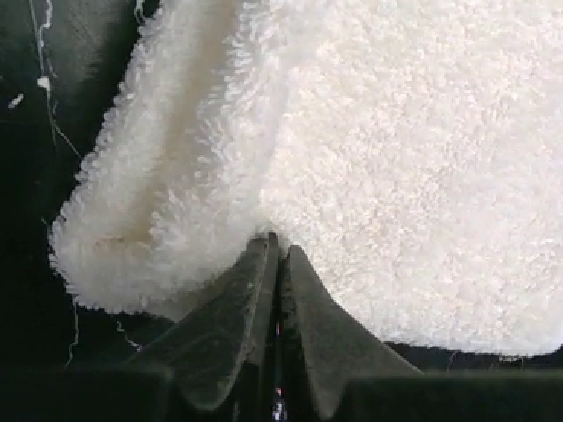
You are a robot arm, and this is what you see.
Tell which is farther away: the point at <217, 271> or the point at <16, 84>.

the point at <217, 271>

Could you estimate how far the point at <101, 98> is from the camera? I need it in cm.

approx. 11.7 centimetres

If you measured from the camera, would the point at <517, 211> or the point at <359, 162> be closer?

the point at <359, 162>

